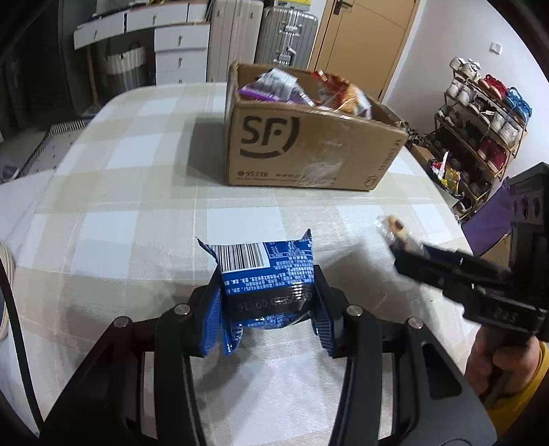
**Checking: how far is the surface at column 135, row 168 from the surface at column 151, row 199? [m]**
0.075

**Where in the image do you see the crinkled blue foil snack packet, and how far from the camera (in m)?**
column 266, row 271, 0.100 m

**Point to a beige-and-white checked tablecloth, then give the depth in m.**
column 112, row 191, 0.227 m

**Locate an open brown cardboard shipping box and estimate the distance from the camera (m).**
column 309, row 153, 0.237 m

